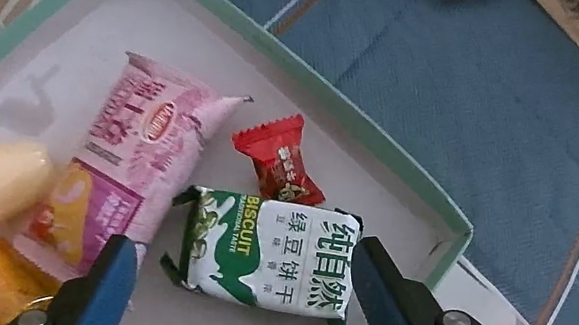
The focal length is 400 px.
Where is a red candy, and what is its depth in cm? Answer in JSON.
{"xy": [281, 162], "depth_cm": 15.6}
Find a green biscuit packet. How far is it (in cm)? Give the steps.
Position in the image: (271, 255)
Edges: (254, 307), (279, 201)
Apparent size = √((279 - 254)² + (307 - 201)²) = 109 px
Actual size ≈ 4.0 cm
Depth = focal length × actual size / apparent size = 400 × 4.0 / 109 = 14.7 cm
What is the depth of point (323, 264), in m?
0.137
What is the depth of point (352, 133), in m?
0.167
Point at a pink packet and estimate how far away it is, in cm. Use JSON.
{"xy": [149, 139], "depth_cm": 14.7}
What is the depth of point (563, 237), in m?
0.153
